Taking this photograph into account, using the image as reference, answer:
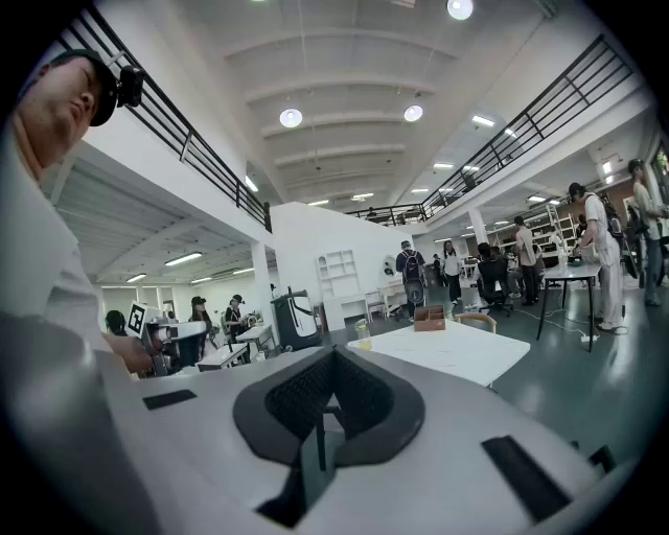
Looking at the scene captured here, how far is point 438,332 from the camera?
770mm

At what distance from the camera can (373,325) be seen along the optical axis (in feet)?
10.84

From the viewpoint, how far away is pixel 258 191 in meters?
5.92

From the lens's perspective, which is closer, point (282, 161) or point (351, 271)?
point (351, 271)

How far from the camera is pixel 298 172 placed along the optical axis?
608.2 cm

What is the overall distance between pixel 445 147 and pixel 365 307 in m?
7.14

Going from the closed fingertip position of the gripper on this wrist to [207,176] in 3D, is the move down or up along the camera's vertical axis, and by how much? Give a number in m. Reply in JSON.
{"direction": "up", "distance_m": 1.472}

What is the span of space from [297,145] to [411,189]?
632.9 centimetres

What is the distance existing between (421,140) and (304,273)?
626.6 cm

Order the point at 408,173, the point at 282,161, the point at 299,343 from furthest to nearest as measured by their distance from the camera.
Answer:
the point at 408,173 → the point at 282,161 → the point at 299,343

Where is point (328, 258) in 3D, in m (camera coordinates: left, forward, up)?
(0.188, 4.008, 0.272)

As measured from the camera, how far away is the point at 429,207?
5.74 m

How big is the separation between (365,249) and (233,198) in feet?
10.64

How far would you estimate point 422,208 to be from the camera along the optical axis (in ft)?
19.76

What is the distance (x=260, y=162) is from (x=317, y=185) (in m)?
3.56

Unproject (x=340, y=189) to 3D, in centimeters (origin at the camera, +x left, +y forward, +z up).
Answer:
(-21.7, 777.2, 419.1)

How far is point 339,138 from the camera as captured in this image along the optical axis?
4790mm

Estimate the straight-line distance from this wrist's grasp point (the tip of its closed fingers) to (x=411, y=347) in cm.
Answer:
79.4

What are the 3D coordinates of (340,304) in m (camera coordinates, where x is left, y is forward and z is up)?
(-0.094, 3.553, -0.809)

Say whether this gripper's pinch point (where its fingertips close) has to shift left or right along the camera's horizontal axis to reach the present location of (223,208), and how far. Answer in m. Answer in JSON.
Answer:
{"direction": "left", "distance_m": 1.682}

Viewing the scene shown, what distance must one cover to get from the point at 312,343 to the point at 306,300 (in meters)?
0.81

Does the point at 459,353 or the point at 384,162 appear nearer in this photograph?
the point at 459,353

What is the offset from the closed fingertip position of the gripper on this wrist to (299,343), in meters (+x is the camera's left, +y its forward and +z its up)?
(0.652, 2.547, -1.280)

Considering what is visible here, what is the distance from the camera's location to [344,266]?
4.01 m

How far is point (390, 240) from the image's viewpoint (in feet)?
13.81

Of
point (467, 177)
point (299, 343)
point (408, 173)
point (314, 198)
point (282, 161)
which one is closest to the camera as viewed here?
point (299, 343)
